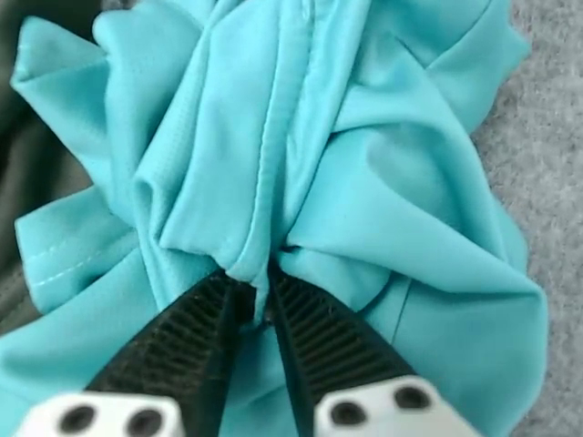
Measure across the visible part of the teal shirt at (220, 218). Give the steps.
Actual size ≈ 14.3 cm
Edge pixels: (20, 218), (510, 218)
Size in the image = 510 - 20 = 490 px
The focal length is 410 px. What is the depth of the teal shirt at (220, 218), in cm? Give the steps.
Distance = focal length · actual size / size in the image = 410 · 14.3 / 490 = 12.0 cm
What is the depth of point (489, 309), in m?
0.120
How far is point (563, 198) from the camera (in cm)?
15.0
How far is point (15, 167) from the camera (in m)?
0.126
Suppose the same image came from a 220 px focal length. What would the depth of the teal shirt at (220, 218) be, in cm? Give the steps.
Distance = focal length · actual size / size in the image = 220 · 14.3 / 490 = 6.4 cm
